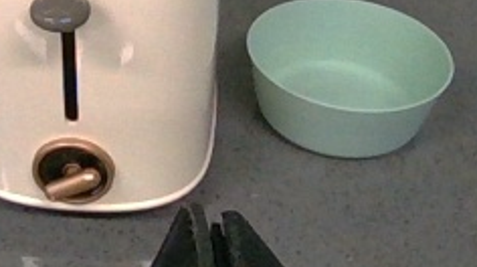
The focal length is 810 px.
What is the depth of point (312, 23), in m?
0.533
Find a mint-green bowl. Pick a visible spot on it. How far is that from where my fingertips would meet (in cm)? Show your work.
Where the fingertips would meet: pixel (201, 238), depth: about 10.2 cm
Mint-green bowl: pixel (348, 71), depth: about 53.4 cm
Forward = object depth - fingertip depth = 53.4 - 10.2 = 43.2 cm
Right of the fingertips: about 13.5 cm
Down from the fingertips: about -1.9 cm
Distance = sqrt(forward^2 + right^2 + down^2) = sqrt(43.2^2 + 13.5^2 + (-1.9)^2) = 45.3 cm
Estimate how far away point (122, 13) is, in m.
0.342
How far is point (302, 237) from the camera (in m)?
0.414
